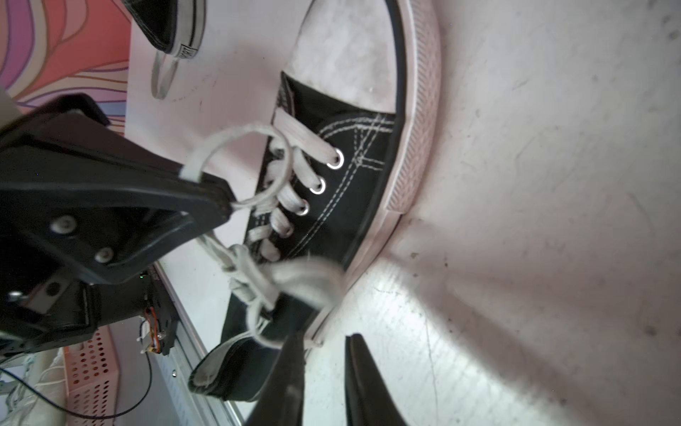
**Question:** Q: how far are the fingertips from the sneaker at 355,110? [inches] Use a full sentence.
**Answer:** Distance from the claw tips to the sneaker at 355,110 is estimated at 3.6 in.

